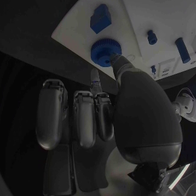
Say the depth of the round blue knob at [107, 51].
around 12.6 cm

Is the point at [137, 2] at a shallower depth than the point at [183, 46]? (yes/no)
yes

From the camera, how far is the point at [43, 65]?
around 18.6 cm

Along the viewing direction, how far away is the point at [166, 16]?
around 5.5 cm

What is the depth value of the point at [55, 45]?
around 13.4 cm

How far into the scene is the point at [135, 17], counting from the camera?
around 6.9 cm

distance camera the point at [103, 17]
around 6.5 cm

